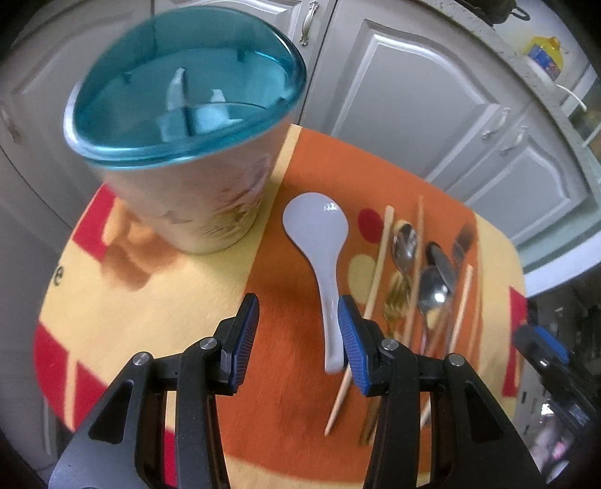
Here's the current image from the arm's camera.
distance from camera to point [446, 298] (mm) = 179
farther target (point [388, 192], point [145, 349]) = point [388, 192]
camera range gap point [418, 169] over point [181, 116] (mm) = 423
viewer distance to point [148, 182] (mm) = 71
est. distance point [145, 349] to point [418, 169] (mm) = 655
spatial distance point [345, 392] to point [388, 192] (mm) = 198
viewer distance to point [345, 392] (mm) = 144
